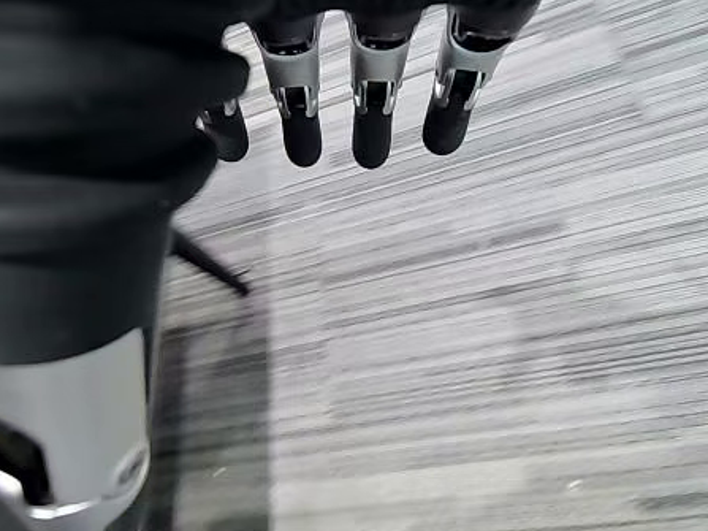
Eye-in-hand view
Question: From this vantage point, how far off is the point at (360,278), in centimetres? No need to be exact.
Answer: around 72 cm

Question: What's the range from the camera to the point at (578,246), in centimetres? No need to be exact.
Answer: around 64 cm

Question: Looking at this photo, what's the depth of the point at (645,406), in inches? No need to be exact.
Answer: around 22 in

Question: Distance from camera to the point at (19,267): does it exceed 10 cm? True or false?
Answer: false

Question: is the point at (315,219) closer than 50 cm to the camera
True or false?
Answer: false

